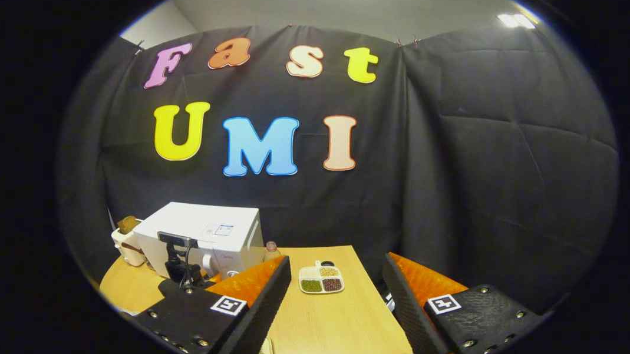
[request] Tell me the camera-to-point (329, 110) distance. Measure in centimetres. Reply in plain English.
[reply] 84.4 cm.
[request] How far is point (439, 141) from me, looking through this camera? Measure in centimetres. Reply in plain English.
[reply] Depth: 63.6 cm.
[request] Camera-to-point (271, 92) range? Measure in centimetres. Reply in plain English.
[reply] It's about 78.4 cm away.
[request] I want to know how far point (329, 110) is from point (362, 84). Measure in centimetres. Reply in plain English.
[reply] Looks like 25.8 cm.
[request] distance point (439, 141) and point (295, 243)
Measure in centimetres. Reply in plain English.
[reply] That's roughly 86.7 cm.
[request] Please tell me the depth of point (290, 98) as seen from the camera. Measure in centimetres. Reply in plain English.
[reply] Roughly 80.6 cm from the viewpoint.
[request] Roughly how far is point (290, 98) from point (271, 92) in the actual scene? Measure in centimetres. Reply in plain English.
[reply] About 9.7 cm.
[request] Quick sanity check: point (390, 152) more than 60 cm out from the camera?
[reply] yes
